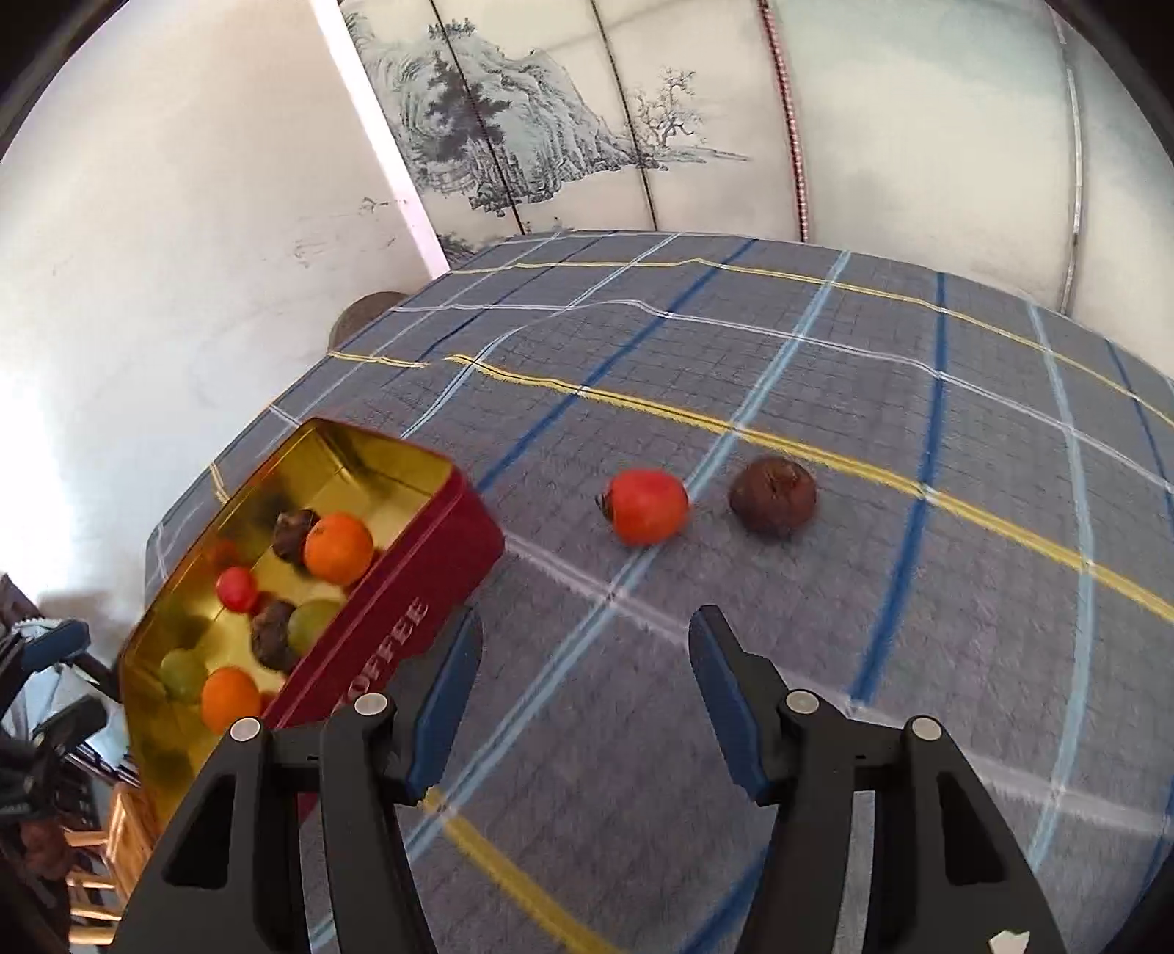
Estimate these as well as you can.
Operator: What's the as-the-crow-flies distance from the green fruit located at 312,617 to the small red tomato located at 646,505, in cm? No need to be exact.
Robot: 16 centimetres
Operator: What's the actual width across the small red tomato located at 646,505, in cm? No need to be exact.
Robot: 3 centimetres
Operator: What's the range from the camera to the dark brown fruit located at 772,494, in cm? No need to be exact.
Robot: 17 centimetres
